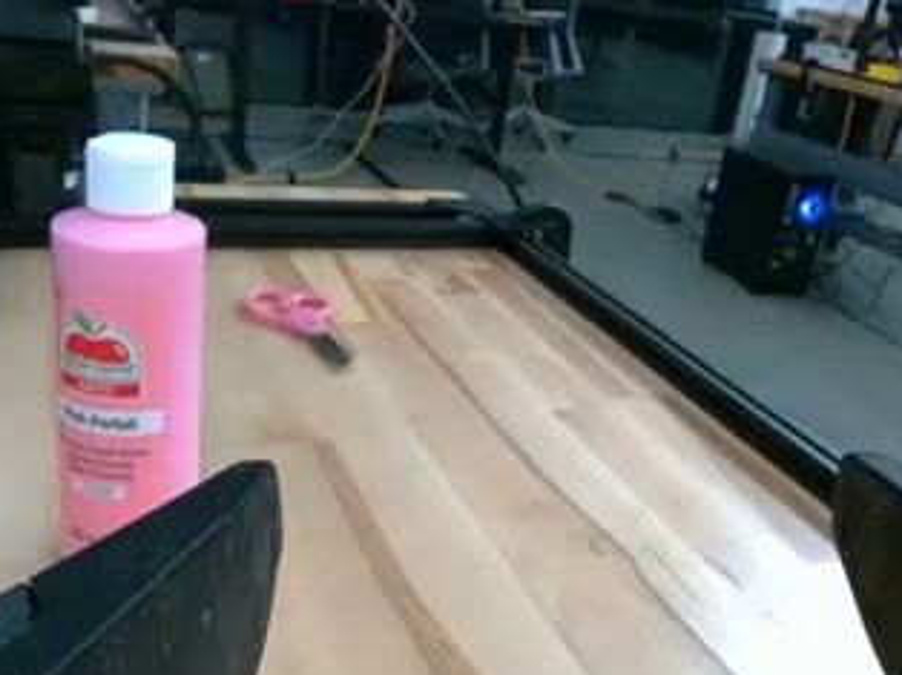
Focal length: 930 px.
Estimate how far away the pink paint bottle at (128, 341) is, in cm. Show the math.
Physical span ≈ 4.5 cm
Edge pixels: (58, 341), (202, 341)
Span in the image = 202 − 58 = 144 px
Depth = focal length × physical span / span in the image = 930 × 4.5 / 144 = 29.1 cm
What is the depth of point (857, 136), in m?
3.499
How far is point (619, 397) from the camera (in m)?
0.564
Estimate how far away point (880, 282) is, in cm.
343.1
